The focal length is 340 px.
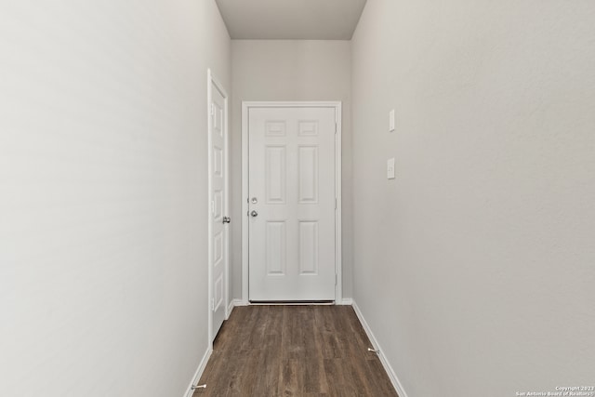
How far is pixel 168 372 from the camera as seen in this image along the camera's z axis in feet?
5.14

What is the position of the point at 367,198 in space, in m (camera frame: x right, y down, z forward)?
(0.56, 0.00, 2.69)

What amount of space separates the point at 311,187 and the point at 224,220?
939 mm

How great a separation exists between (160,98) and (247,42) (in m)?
2.15

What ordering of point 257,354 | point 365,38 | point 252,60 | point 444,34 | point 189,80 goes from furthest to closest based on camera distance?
1. point 252,60
2. point 365,38
3. point 257,354
4. point 189,80
5. point 444,34

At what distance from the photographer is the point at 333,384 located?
6.43ft

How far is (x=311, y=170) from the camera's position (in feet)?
11.0

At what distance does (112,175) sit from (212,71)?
167 centimetres

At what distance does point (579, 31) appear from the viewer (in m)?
0.71

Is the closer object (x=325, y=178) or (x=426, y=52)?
(x=426, y=52)

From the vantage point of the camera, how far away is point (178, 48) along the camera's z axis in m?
1.74

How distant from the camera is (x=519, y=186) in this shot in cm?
89

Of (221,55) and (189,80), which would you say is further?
(221,55)

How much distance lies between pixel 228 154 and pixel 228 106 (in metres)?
0.44

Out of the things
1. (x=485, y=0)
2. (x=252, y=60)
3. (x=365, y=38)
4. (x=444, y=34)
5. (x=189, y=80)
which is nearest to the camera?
(x=485, y=0)

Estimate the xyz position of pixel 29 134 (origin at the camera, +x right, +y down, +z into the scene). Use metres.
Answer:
(-0.58, -0.14, 0.73)

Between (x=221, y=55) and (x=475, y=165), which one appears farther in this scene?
(x=221, y=55)

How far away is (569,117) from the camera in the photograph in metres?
0.74

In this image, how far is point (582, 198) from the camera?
0.71m

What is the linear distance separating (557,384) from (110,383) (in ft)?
4.02

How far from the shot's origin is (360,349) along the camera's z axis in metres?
2.39

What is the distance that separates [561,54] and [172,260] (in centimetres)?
161

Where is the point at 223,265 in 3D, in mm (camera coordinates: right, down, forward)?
(-645, 584, 2955)
